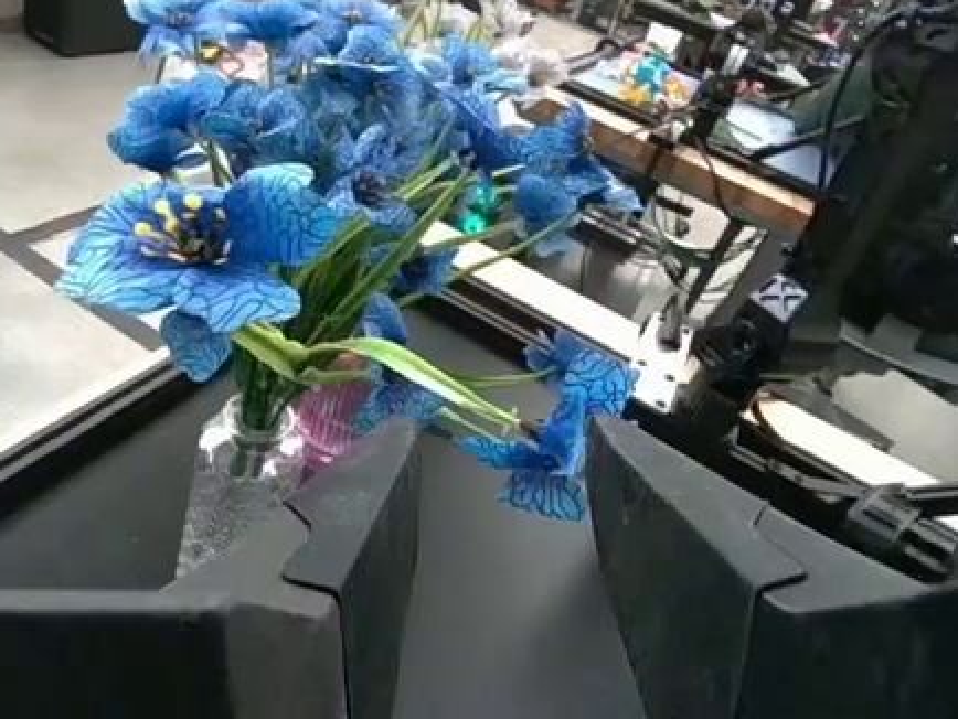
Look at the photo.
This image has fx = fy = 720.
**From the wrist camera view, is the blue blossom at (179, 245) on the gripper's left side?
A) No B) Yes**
B

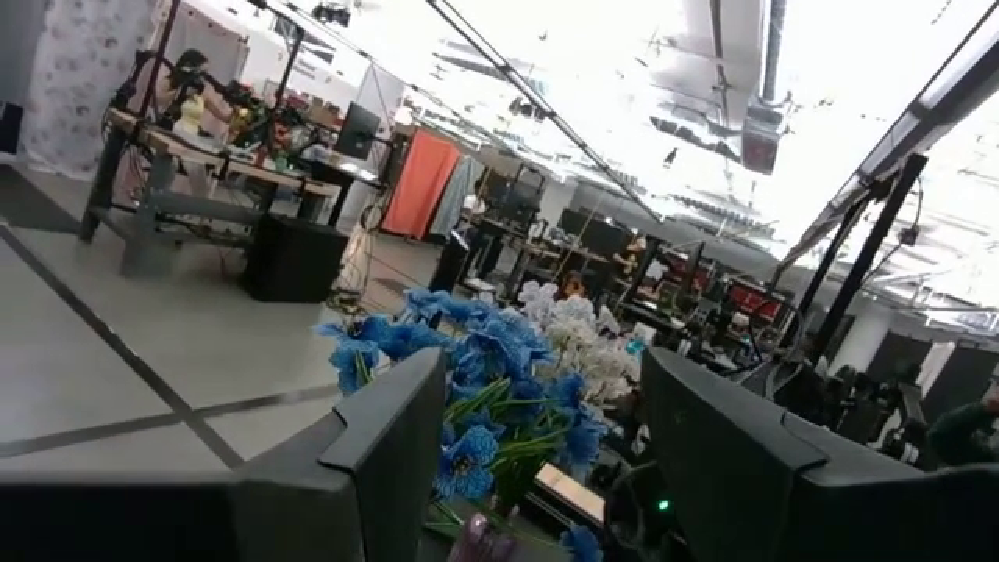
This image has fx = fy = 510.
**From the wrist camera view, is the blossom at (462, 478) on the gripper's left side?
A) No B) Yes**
B

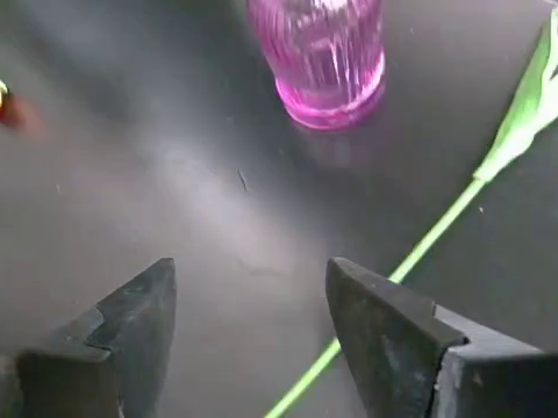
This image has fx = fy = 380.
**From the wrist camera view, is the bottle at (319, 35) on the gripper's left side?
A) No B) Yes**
A

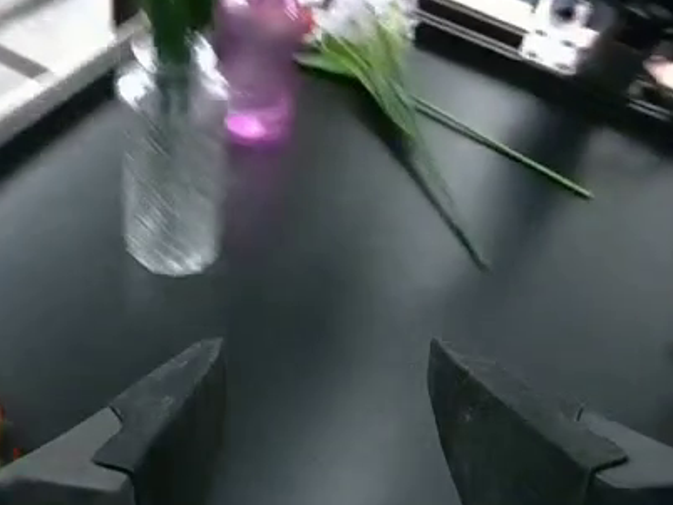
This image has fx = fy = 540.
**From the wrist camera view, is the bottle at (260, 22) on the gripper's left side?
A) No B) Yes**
B

